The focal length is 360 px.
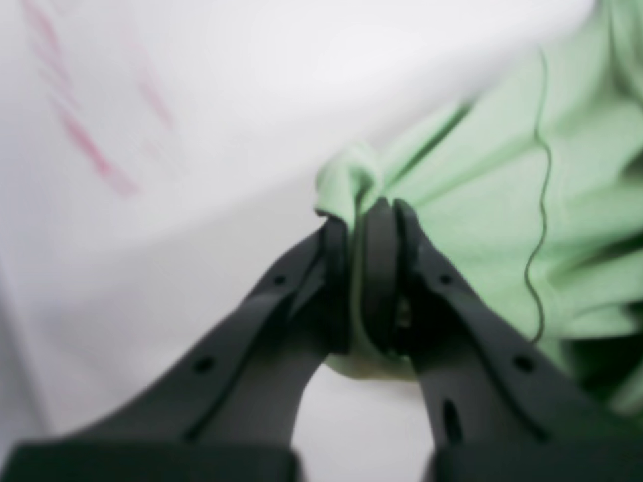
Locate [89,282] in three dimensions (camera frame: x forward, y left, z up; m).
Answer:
(0.341, 0.198, -0.037)

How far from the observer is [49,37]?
0.32 m

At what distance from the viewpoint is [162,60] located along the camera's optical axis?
0.945 ft

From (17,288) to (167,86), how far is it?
0.25 metres

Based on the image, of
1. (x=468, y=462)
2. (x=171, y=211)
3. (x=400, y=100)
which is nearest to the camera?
(x=468, y=462)

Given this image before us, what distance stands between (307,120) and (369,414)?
21.1 cm

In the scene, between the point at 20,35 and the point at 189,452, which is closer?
the point at 189,452

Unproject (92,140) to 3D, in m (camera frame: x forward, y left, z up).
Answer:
(0.321, 0.184, 0.081)

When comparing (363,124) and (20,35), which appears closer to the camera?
(363,124)

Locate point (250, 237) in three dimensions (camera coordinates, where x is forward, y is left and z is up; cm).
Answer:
(28.2, 5.2, 0.3)

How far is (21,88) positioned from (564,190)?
16.76 inches

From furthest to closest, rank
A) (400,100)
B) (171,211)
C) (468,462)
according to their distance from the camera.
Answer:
(171,211) → (400,100) → (468,462)

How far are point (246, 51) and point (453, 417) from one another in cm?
26.6

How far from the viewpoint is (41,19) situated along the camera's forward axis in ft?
1.07

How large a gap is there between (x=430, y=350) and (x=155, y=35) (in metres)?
0.31

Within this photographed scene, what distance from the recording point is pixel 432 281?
0.272ft

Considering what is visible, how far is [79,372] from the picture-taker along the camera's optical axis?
356 mm

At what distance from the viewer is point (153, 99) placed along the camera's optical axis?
11.63 inches

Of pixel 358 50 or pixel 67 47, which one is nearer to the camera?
pixel 358 50

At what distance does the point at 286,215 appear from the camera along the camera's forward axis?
268 mm

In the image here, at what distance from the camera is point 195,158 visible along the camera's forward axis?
11.42 inches

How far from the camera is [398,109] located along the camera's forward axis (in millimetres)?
230

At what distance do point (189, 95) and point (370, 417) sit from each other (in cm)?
26.9
